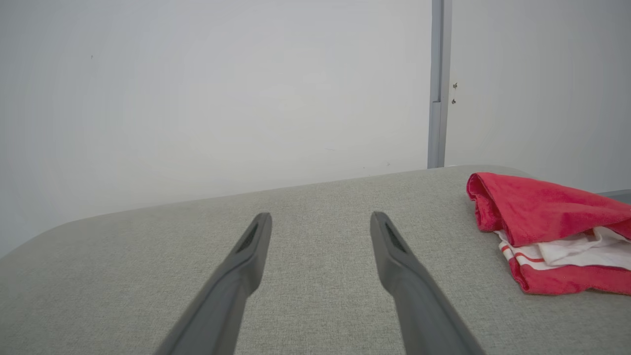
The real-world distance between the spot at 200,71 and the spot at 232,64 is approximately 7.6 cm.
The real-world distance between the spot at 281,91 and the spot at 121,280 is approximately 46.0 cm.
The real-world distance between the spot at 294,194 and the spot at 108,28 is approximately 53.5 cm.
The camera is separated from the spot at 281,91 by 57.1 cm.
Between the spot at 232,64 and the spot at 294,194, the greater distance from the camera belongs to the spot at 232,64.
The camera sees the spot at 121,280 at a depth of 30.5 cm.
